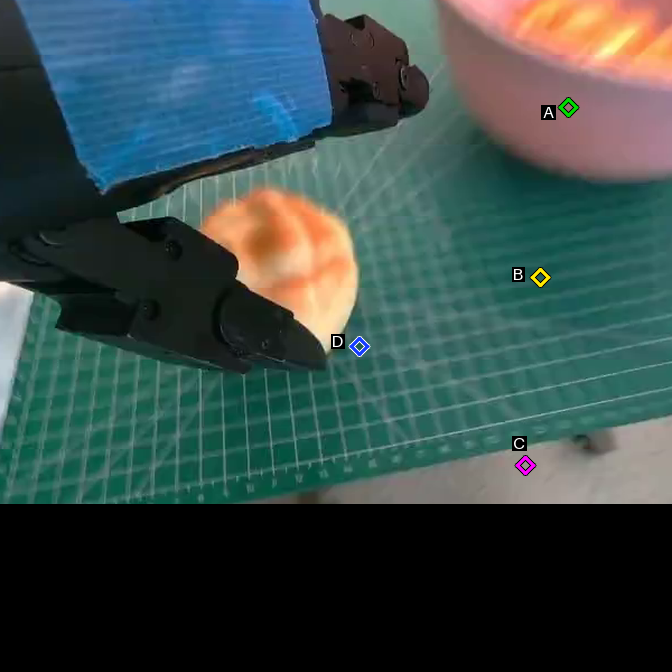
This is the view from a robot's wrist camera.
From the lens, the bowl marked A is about 0.168 m away.
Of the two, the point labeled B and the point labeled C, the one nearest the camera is the point labeled C.
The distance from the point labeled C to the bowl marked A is 0.140 m.
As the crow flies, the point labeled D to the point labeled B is 0.089 m.
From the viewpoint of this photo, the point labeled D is 0.189 m away.
